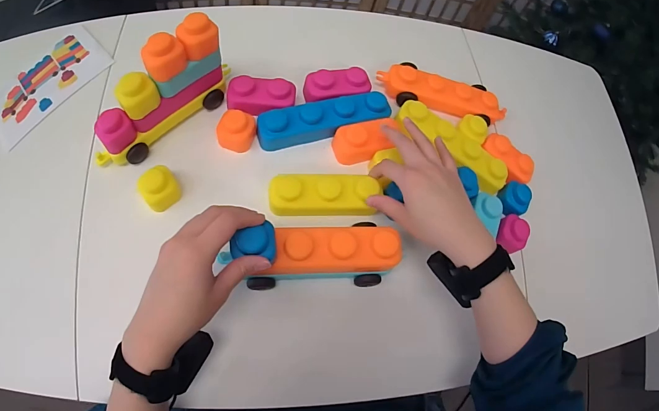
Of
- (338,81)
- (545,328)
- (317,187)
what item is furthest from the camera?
(338,81)

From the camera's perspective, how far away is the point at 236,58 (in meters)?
0.51

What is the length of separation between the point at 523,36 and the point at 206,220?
4.067ft

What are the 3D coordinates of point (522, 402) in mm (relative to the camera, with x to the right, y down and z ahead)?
(192, 184, 300)

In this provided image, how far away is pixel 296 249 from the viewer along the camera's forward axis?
376mm

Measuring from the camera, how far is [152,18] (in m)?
0.53

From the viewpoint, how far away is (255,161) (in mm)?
475

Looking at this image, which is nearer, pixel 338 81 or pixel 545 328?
pixel 545 328

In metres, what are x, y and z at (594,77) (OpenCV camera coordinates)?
(0.601, -0.302, 0.677)

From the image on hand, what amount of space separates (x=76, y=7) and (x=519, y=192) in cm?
121.9

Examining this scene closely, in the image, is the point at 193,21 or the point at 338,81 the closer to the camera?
the point at 193,21

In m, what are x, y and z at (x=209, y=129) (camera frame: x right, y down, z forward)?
(-0.154, -0.102, 0.475)

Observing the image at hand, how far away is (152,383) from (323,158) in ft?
1.11

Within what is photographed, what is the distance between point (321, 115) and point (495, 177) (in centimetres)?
24.9

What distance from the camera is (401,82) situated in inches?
20.62

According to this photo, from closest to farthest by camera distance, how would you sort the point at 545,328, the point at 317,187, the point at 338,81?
1. the point at 545,328
2. the point at 317,187
3. the point at 338,81

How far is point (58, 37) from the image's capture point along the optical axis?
48.2 centimetres

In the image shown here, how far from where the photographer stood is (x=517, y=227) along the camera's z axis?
0.47 m

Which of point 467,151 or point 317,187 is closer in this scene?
point 317,187

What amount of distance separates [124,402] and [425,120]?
18.73 inches

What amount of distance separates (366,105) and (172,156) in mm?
257

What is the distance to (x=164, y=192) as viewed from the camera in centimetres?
41.2

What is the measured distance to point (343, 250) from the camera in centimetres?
38.5
